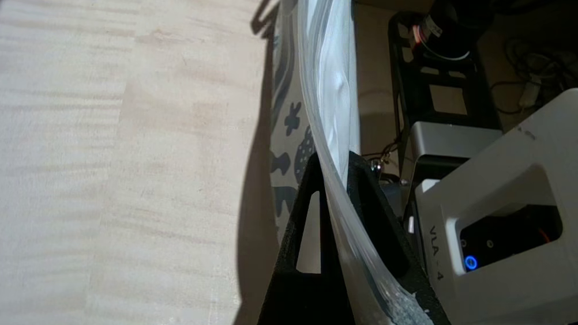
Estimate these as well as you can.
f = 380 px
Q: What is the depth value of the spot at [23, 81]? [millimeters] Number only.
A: 223
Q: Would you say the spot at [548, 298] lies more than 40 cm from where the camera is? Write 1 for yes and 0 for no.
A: 0
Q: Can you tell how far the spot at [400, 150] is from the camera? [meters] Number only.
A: 0.525
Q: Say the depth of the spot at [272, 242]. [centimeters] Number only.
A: 21.3
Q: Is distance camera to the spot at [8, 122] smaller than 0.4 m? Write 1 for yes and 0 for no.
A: 1
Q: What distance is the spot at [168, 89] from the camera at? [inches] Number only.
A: 9.6
